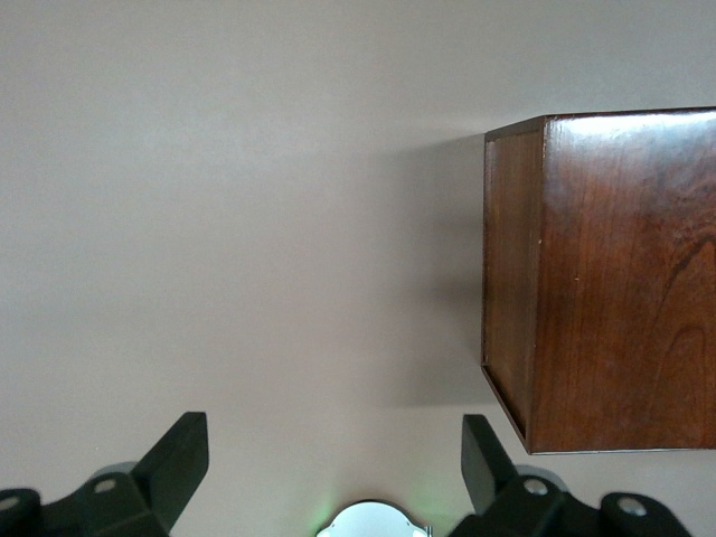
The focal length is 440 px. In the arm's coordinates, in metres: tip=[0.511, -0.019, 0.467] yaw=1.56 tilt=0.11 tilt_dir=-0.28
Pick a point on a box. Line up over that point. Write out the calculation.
Box: pixel (600, 273)
Spot straight below the gripper: (364, 251)
Gap right in the image ~ 0.233 m
Gap up in the image ~ 0.007 m (as if seen from straight overhead; perspective puts the point's pixel below the landing spot)
Image right, in the arm's axes = (cos(yaw), sin(yaw)) = (cos(1.56), sin(1.56)) = (0.011, 1.000)
Image up, in the arm's axes = (-sin(yaw), cos(yaw)) = (-1.000, 0.011)
Move = gap right * image right + gap up * image up = 0.233 * (0.011, 1.000) + 0.007 * (-1.000, 0.011) = (-0.004, 0.233) m
New position = tip + move = (0.511, -0.019) + (-0.004, 0.233) = (0.507, 0.214) m
Length of the move = sqrt((-0.004)**2 + 0.233**2) = 0.233 m
Lined up already (within 0.02 m)? 0.233 >= 0.02, so no
